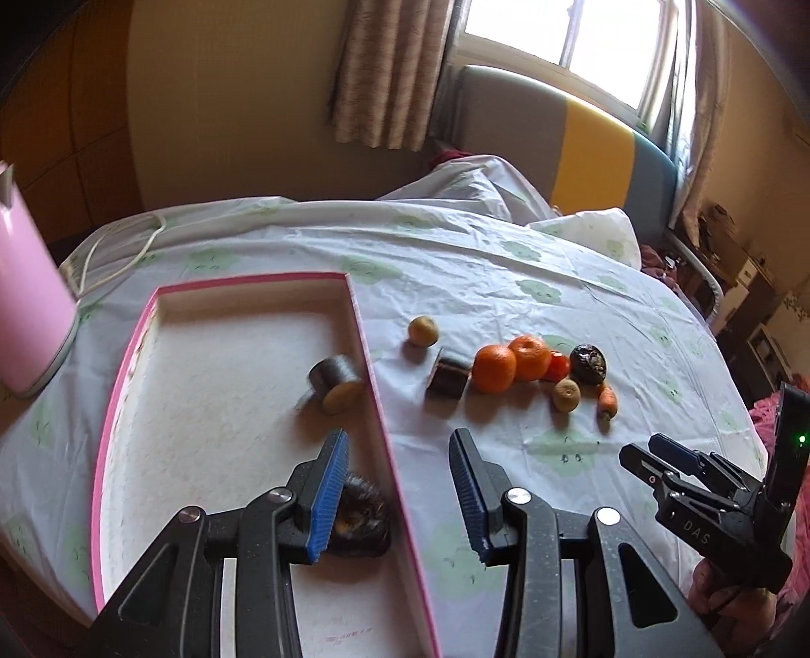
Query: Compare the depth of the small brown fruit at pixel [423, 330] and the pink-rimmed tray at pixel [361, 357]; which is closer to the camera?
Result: the pink-rimmed tray
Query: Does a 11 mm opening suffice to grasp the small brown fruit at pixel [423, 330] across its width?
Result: no
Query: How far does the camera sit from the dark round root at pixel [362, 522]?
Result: 14.1 cm
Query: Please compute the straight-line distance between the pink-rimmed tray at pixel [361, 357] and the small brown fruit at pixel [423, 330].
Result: 6.4 cm
